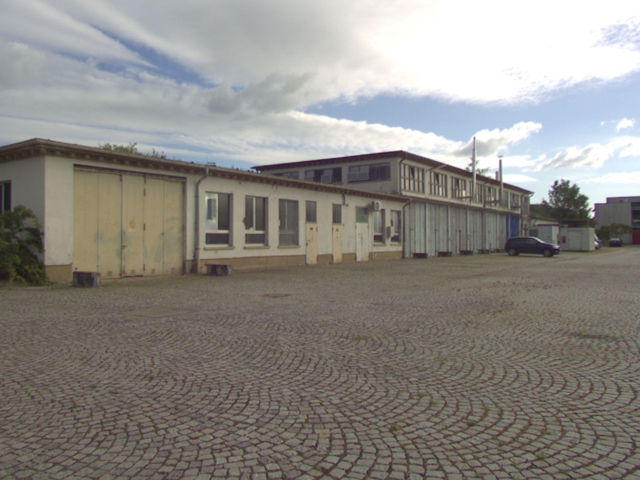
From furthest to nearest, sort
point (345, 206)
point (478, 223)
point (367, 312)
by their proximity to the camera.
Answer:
point (478, 223)
point (345, 206)
point (367, 312)

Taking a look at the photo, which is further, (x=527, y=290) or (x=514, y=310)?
(x=527, y=290)

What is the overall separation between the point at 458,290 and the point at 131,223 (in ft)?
36.4

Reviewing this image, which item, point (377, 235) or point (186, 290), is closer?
point (186, 290)

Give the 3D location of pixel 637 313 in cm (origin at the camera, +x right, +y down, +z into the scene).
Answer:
(576, 129, 1033)

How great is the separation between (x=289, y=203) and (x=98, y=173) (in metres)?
10.8

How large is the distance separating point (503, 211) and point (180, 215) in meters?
47.8

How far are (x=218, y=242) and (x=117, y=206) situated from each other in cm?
517

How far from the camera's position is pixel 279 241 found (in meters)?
25.9

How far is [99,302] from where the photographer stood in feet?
39.6

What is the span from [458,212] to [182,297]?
1547 inches

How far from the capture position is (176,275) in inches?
803

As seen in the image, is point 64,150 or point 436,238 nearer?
point 64,150

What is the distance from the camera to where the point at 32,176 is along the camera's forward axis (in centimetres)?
1612

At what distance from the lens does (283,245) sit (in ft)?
85.6

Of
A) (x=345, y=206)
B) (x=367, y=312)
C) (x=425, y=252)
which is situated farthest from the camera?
(x=425, y=252)

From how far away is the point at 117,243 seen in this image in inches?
713

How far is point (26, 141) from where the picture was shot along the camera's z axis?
596 inches

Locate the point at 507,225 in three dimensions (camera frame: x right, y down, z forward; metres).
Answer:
(21.36, -1.64, 63.43)

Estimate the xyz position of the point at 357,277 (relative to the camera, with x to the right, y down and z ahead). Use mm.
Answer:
(1431, 1397, 21035)

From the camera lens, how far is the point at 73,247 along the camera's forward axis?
658 inches

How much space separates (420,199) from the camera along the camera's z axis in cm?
4007

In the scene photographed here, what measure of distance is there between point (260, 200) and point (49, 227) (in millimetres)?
11138
